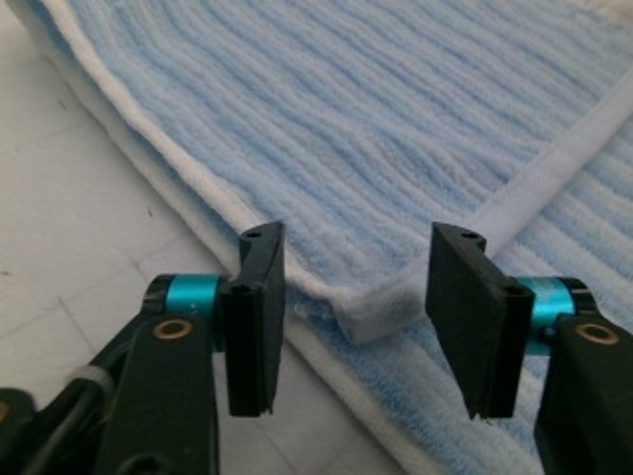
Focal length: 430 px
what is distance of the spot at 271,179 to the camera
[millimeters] 144 millimeters.
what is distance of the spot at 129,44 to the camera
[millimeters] 171 millimeters.
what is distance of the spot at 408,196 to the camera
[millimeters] 150 millimeters.
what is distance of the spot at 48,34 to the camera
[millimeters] 155 millimeters.
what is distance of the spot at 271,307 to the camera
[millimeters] 78 millimeters.
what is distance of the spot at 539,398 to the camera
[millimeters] 99 millimeters.
